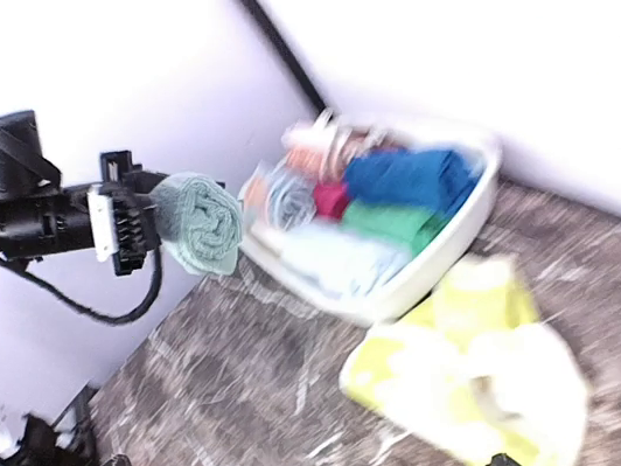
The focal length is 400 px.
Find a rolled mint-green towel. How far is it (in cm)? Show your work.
Pixel: (197, 222)
Edges: (195, 173), (195, 275)
Apparent span = 275 - 173 = 102 px
Actual span ≈ 7.3 cm
Distance = focal length × actual span / apparent span = 400 × 7.3 / 102 = 28.6 cm
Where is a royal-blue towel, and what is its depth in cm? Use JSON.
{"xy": [412, 176], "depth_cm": 37.8}
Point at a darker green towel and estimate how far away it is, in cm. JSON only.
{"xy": [395, 222], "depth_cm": 40.3}
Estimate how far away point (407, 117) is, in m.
0.583
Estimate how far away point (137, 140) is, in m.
0.610
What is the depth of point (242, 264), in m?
0.662
